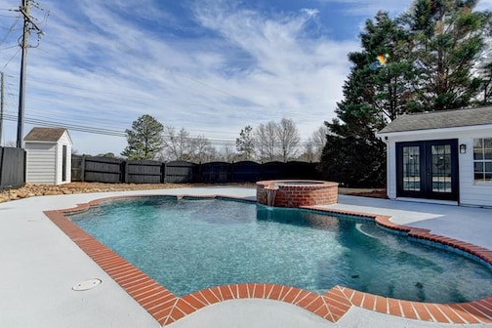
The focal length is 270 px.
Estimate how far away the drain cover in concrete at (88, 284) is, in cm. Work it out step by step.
Endpoints: (71, 289), (102, 280)
Physical size ~ 34.6 cm
Size in the image = sqrt((102 - 71)**2 + (289 - 280)**2) = 32 px
Depth = focal length * physical size / size in the image = 270 * 34.6 / 32 = 291.9 cm
